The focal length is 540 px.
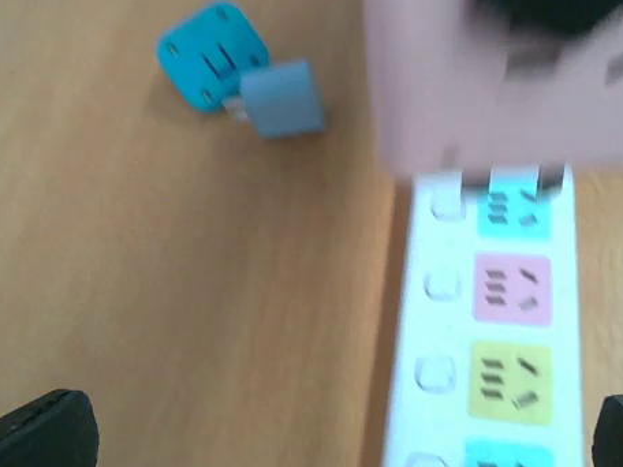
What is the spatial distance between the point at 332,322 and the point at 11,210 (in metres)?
0.240

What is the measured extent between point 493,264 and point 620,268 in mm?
73

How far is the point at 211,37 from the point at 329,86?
3.30 inches

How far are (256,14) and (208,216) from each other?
0.574 ft

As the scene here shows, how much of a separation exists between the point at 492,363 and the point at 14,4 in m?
0.502

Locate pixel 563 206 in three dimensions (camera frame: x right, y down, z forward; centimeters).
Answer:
(12.1, -1.3, 24.9)

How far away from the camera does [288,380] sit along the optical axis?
0.896 feet

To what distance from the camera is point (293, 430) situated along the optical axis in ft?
0.857

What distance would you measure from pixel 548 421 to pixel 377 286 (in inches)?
4.25

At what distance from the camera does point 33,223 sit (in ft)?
1.187

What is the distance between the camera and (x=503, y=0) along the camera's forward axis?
0.065 m

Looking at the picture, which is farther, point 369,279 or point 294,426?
point 369,279

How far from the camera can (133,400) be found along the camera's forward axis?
0.945 ft

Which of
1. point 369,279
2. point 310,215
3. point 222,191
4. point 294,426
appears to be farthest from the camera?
point 222,191

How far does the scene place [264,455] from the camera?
0.850 ft

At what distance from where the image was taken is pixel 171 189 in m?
0.348

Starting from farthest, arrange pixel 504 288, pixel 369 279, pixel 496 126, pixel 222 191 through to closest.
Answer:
pixel 222 191, pixel 369 279, pixel 504 288, pixel 496 126

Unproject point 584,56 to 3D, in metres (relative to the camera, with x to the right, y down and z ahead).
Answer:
(0.038, -0.024, 0.072)

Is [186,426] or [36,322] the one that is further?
[36,322]

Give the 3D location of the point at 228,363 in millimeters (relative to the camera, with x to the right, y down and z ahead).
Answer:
(-43, 69, 285)

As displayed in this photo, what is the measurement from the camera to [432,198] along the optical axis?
26.7 centimetres

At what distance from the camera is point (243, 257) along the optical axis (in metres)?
0.313

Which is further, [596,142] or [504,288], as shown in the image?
[504,288]
